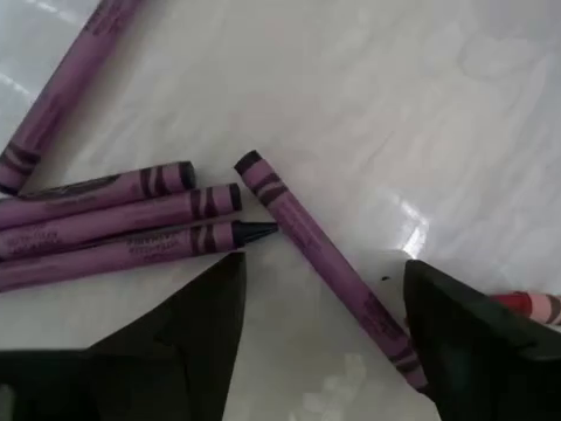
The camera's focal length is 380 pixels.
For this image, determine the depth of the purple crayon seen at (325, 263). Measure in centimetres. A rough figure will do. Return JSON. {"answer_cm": 11}
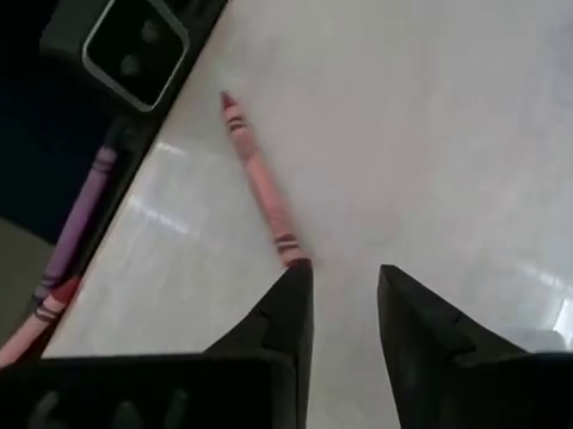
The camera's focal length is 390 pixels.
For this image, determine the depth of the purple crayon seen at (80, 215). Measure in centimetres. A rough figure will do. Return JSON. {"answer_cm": 20}
